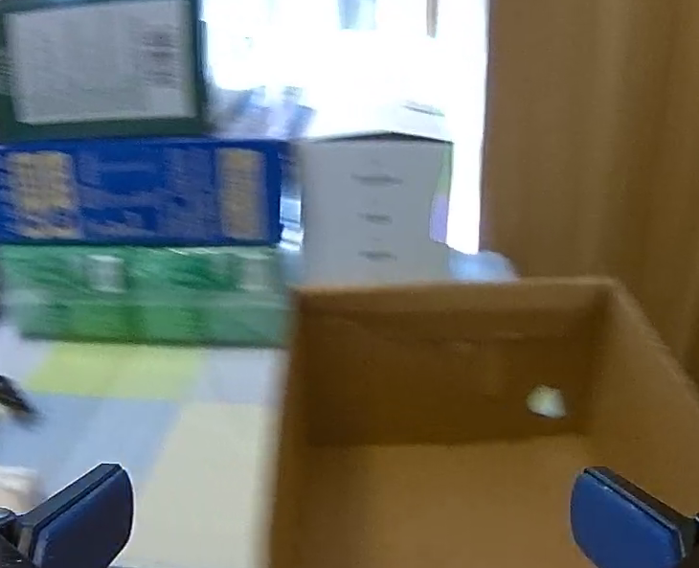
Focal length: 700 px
Query: Quick one: depth of the point at (367, 268) in cm? Digits only.
Result: 60.5
Query: How much greater is the camera distance to the point at (492, 3) than to the point at (140, 428) in cm? Digits only.
Result: 14.4
Query: the depth at the point at (687, 131) in cm? Digits only.
Result: 72.8
Query: is the camera less than 28 cm away from the point at (234, 474)
Result: No.
Query: Which is nearer to the camera, would you say: the point at (305, 49) or the point at (497, 170)?
Result: point at (497, 170)
Query: If you stretched a string from the point at (497, 170) straight to the point at (492, 3), how long would it be in cm? Digits only.
Result: 18.0
